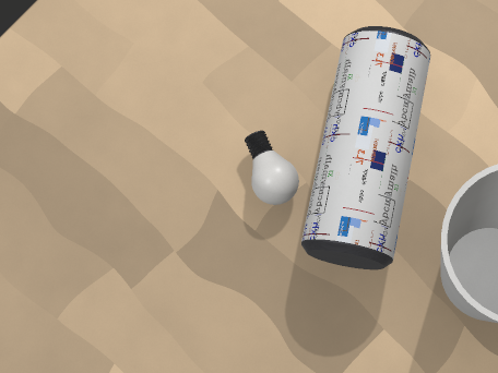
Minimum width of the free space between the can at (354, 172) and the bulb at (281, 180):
11 millimetres
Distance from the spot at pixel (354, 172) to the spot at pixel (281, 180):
49 millimetres
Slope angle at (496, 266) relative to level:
0°
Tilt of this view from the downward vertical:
15°
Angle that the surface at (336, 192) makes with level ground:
26°
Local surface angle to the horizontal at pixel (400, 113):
34°
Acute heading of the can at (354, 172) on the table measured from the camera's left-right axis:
78°
